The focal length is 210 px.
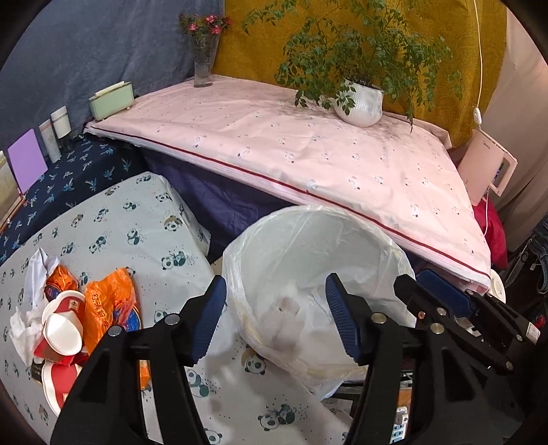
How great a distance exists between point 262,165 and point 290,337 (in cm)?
32.1

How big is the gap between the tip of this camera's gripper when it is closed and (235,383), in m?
0.14

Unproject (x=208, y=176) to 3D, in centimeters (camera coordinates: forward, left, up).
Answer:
(62.7, 20.7, 14.3)

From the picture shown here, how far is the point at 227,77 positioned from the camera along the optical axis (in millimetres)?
942

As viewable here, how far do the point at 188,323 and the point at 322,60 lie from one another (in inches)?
24.36

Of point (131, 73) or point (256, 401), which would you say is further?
point (131, 73)

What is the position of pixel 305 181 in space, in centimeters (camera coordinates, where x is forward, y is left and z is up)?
(33.5, -4.9, 6.6)

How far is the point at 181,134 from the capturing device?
0.41m

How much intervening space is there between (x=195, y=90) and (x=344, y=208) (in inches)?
35.16

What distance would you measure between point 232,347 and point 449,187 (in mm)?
608

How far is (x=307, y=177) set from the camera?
33.9 centimetres

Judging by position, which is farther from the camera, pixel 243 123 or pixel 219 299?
pixel 243 123

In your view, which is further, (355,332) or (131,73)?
(131,73)

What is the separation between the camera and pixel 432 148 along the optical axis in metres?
0.57

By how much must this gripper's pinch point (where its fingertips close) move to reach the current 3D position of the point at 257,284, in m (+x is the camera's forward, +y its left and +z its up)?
(0.243, 0.031, -0.078)

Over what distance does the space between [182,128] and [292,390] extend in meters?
0.54

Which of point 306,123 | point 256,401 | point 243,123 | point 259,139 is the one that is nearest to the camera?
point 256,401

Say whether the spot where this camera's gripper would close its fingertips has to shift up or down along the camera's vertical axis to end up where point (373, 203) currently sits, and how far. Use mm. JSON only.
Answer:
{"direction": "up", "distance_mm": 65}

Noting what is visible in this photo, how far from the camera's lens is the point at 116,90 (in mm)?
520

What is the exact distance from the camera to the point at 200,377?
0.541 feet

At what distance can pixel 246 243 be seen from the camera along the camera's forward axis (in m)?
0.27

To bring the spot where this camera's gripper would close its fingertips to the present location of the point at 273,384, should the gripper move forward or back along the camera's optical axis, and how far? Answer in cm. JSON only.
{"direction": "forward", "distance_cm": 3.8}

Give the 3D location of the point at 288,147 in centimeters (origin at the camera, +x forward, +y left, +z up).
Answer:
(42.6, -2.8, 15.9)

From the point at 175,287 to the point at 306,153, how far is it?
0.34 m

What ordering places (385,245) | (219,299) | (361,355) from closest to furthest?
(361,355), (219,299), (385,245)

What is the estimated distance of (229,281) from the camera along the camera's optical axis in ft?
0.75

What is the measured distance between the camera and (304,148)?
1.422 ft
